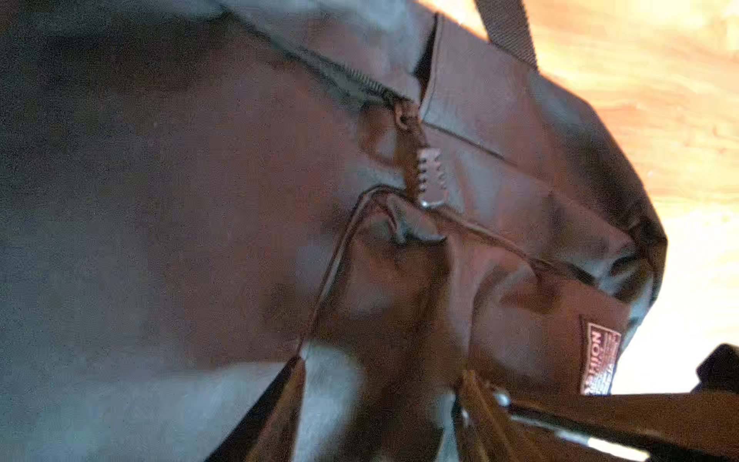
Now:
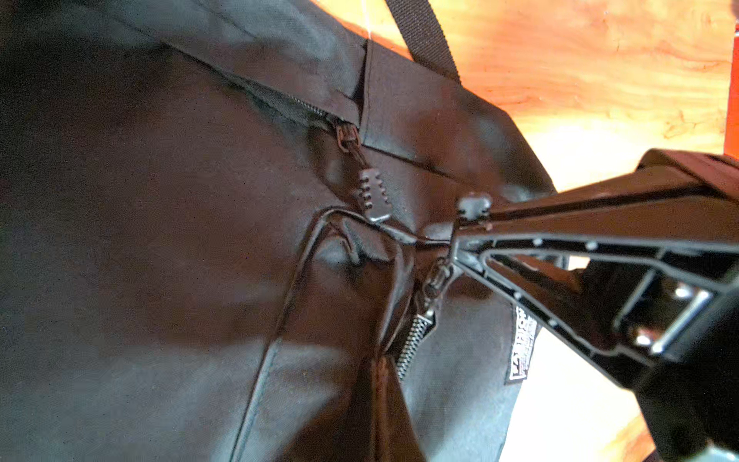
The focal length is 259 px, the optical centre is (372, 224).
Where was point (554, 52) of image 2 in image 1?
[659, 54]
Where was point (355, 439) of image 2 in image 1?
on the gripper
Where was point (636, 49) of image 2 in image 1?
out of view
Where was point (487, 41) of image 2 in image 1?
[584, 37]
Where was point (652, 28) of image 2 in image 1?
out of view
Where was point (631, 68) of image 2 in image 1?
out of view
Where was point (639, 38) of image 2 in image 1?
out of view
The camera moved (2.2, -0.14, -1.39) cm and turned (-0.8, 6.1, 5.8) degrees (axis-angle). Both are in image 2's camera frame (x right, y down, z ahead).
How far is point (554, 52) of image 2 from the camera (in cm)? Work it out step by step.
In image 1: (659, 54)
Lens distortion: small, but non-square pixels can throw off triangulation
Depth by eye ≈ 23.3 cm
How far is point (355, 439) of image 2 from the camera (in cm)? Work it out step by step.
In image 1: it moves with the camera, so can't triangulate
Depth by eye ≈ 6.2 cm
